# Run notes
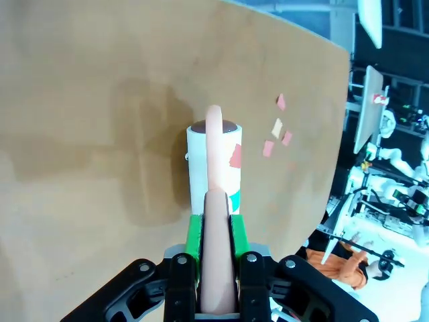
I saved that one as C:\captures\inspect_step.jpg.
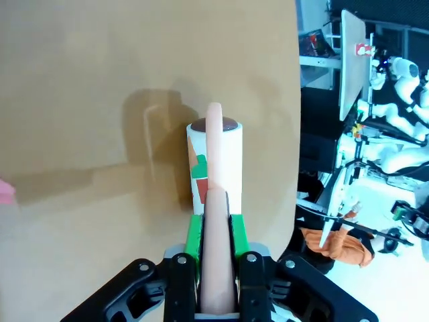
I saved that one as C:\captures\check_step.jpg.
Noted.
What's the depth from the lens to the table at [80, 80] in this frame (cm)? 12.8 centimetres
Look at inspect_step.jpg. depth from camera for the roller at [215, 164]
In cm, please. 15.8 centimetres
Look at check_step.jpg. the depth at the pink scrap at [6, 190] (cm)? 10.5 centimetres
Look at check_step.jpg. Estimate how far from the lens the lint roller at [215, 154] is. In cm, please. 15.6 centimetres
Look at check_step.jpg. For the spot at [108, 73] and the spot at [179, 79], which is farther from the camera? The spot at [179, 79]
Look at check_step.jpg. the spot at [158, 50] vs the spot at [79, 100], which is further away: The spot at [158, 50]
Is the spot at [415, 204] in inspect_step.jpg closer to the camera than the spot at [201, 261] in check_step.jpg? No
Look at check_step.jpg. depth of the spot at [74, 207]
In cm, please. 14.5 centimetres
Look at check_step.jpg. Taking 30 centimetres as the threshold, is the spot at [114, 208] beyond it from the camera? No
